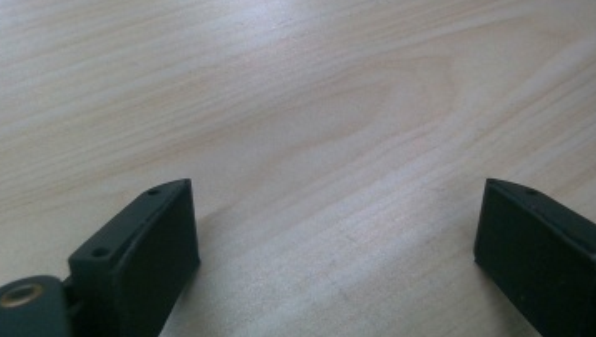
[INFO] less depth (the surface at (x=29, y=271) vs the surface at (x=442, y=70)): The surface at (x=29, y=271).
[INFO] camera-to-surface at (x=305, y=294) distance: 3.9 inches.
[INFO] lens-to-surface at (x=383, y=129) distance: 5.0 inches.
